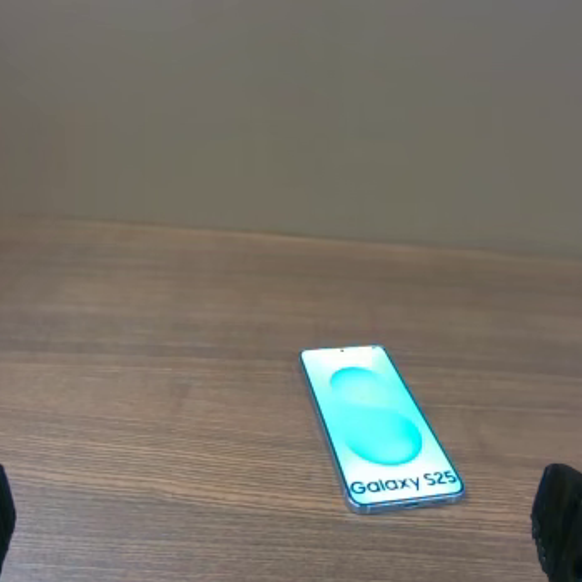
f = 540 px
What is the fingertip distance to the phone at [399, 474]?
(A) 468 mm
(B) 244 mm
(B)
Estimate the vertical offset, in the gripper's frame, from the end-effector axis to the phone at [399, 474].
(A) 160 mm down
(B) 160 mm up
(A)
